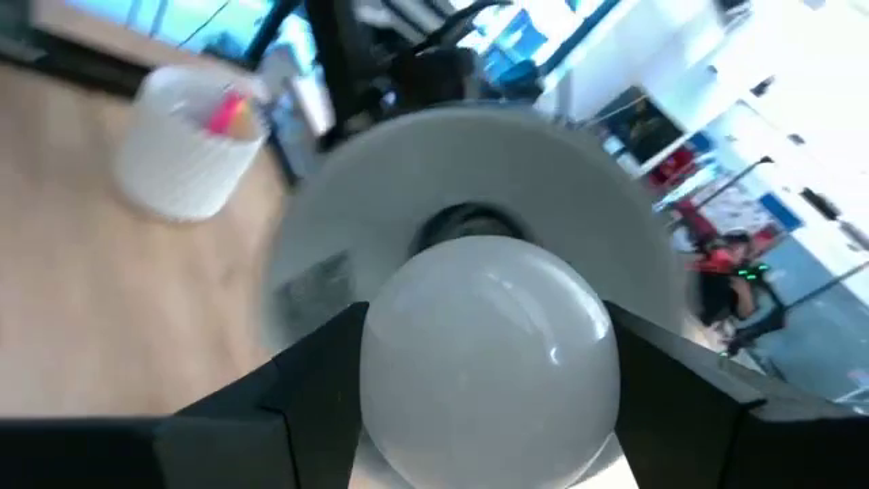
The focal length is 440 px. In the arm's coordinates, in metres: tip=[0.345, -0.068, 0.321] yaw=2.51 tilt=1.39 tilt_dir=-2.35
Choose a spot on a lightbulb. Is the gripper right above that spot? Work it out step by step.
Lightbulb: at (485, 356)
Going straight down, the gripper lands: below the image
Gap right in the image ~ -0.012 m
Gap up in the image ~ -0.025 m (as if seen from straight overhead; perspective puts the point's pixel above the landing spot)
Image right, in the arm's axes = (cos(yaw), sin(yaw)) = (cos(2.51), sin(2.51)) = (-0.807, 0.590)
Image up, in the arm's axes = (-sin(yaw), cos(yaw)) = (-0.590, -0.807)
Move = gap right * image right + gap up * image up = -0.012 * (-0.807, 0.590) + (-0.025) * (-0.590, -0.807) = (0.024, 0.013) m
Goal = tip + move = (0.345, -0.068) + (0.024, 0.013) = (0.369, -0.055) m
Length of the move = sqrt(0.024**2 + 0.013**2) = 0.027 m
Lined up (within 0.02 m)? 0.027 >= 0.02, so no
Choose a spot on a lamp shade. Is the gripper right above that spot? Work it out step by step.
Lamp shade: at (474, 190)
Going straight down, the gripper lands: below the image
Gap right in the image ~ -0.002 m
Gap up in the image ~ 0.065 m
Image right, in the arm's axes = (cos(yaw), sin(yaw)) = (cos(2.51), sin(2.51)) = (-0.807, 0.590)
Image up, in the arm's axes = (-sin(yaw), cos(yaw)) = (-0.590, -0.807)
Move = gap right * image right + gap up * image up = -0.002 * (-0.807, 0.590) + 0.065 * (-0.590, -0.807) = (-0.037, -0.054) m
Goal = tip + move = (0.345, -0.068) + (-0.037, -0.054) = (0.308, -0.122) m
Length of the move = sqrt((-0.037)**2 + (-0.054)**2) = 0.065 m
Lined up (within 0.02 m)? 0.065 >= 0.02, so no
